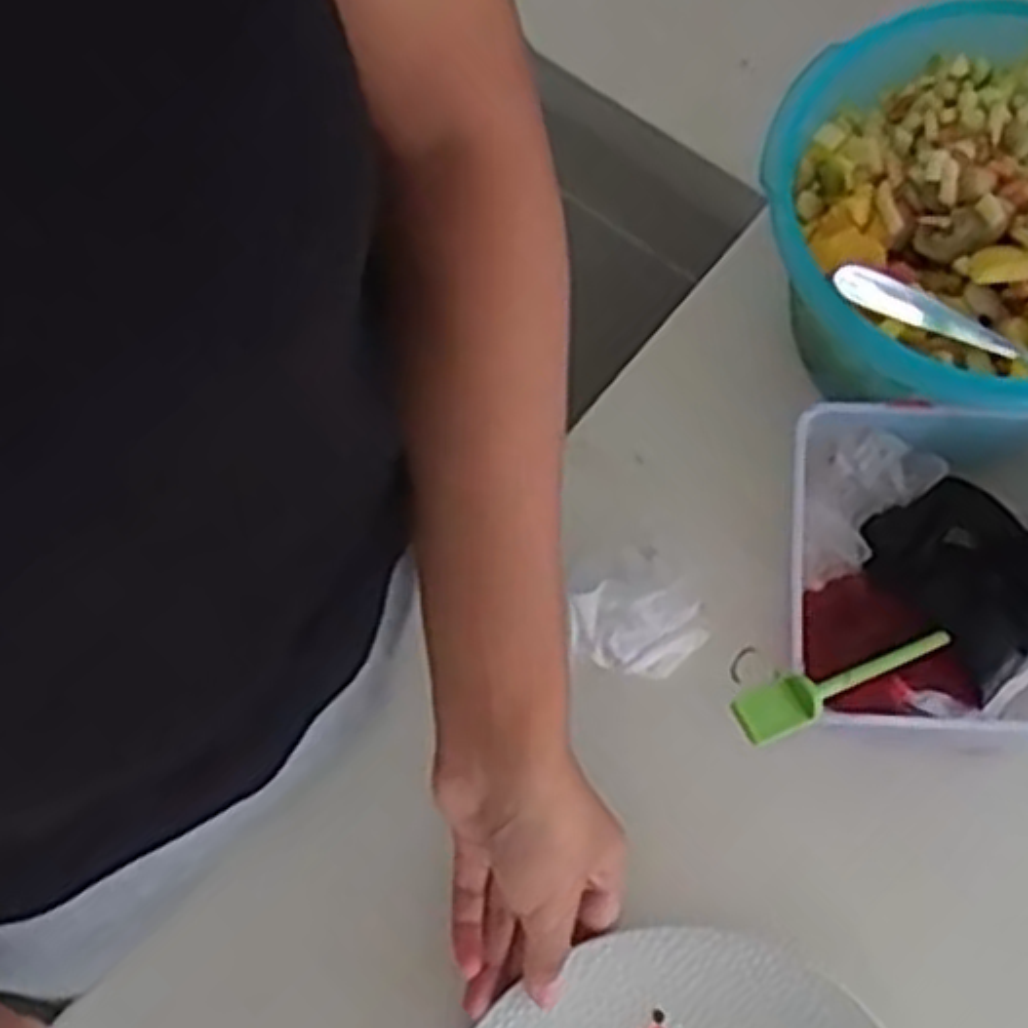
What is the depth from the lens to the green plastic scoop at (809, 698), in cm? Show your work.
Edge pixels: (738, 724), (949, 638)
Real span across the view ~ 9.1 cm
Apparent span = sqrt((949 - 738)**2 + (724 - 638)**2) = 228 px
Focal length ~ 1290 px
Distance from the camera = focal length * real span / apparent span = 1290 * 9.1 / 228 = 51.5 cm
